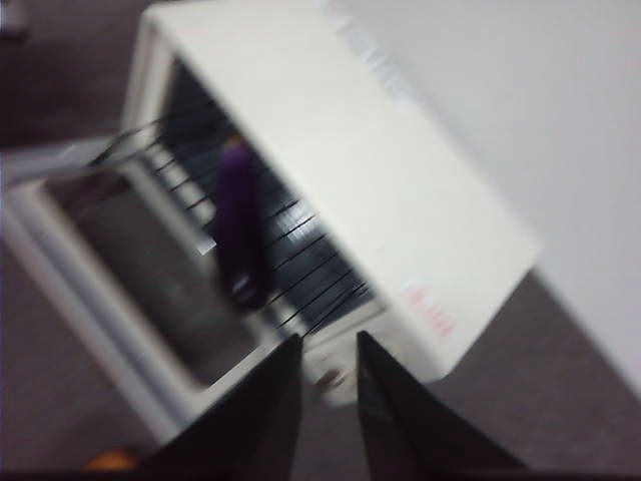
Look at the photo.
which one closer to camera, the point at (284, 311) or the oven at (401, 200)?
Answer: The oven at (401, 200).
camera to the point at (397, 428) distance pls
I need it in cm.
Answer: 7.7 cm.
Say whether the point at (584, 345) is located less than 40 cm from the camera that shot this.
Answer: Nope.
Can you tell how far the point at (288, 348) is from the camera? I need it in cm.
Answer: 10.9 cm.
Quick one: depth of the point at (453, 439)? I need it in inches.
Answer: 2.8 in.
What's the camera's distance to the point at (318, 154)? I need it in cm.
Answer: 35.8 cm.
